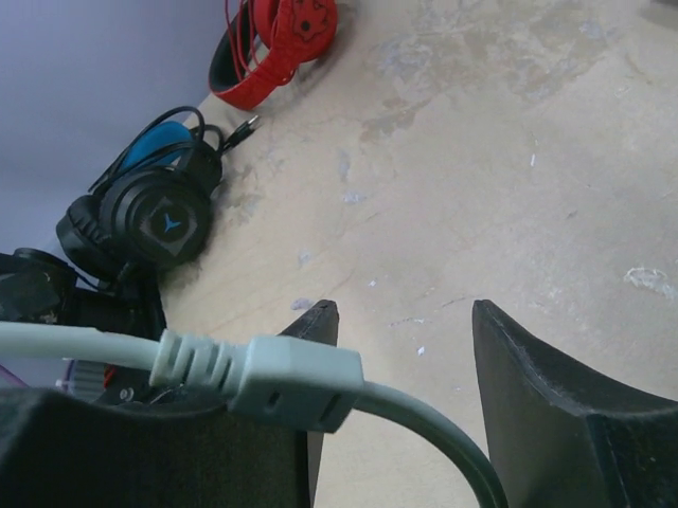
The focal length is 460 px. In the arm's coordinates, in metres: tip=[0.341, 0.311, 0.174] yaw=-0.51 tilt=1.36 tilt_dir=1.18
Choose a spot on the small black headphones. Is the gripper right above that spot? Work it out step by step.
Small black headphones: at (134, 228)
Going straight down, the gripper lands at: (542, 384)
Offset right in the image ≈ -0.337 m
Offset up in the image ≈ 0.161 m
Image right, in the arm's axes = (cos(yaw), sin(yaw)) = (cos(-0.51), sin(-0.51)) = (0.873, -0.488)
Image up, in the arm's axes = (-sin(yaw), cos(yaw)) = (0.488, 0.873)
Move = offset right * image right + offset up * image up = -0.337 * (0.873, -0.488) + 0.161 * (0.488, 0.873) = (-0.216, 0.305) m
New position = tip + move = (0.341, 0.311) + (-0.216, 0.305) = (0.125, 0.616) m
Distance to move = sqrt((-0.216)^2 + 0.305^2) = 0.374 m
Lined up (within 0.02 m)? 0.374 >= 0.02, so no
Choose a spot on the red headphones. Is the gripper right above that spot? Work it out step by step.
Red headphones: at (292, 23)
Going straight down, the gripper lands at: (542, 384)
Offset right in the image ≈ -0.176 m
Offset up in the image ≈ 0.348 m
Image right, in the arm's axes = (cos(yaw), sin(yaw)) = (cos(-0.51), sin(-0.51)) = (0.873, -0.488)
Image up, in the arm's axes = (-sin(yaw), cos(yaw)) = (0.488, 0.873)
Move = offset right * image right + offset up * image up = -0.176 * (0.873, -0.488) + 0.348 * (0.488, 0.873) = (0.016, 0.390) m
New position = tip + move = (0.341, 0.311) + (0.016, 0.390) = (0.357, 0.701) m
Distance to move = sqrt(0.016^2 + 0.390^2) = 0.390 m
Lined up (within 0.02 m)? 0.390 >= 0.02, so no
